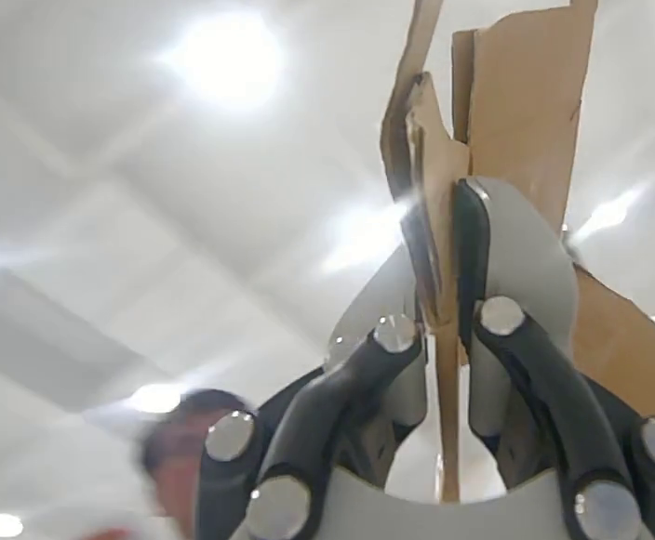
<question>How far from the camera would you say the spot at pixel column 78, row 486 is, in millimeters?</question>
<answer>5362 millimeters.</answer>
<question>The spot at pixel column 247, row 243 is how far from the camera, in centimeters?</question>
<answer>484.2 centimeters.</answer>
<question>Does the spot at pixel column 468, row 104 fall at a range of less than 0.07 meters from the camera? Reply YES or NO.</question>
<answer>NO.</answer>
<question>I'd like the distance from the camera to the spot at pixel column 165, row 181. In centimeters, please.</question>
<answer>451.6 centimeters.</answer>
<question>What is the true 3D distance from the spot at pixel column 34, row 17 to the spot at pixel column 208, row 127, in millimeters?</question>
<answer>1597 millimeters.</answer>
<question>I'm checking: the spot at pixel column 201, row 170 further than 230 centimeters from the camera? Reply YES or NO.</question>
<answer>YES.</answer>
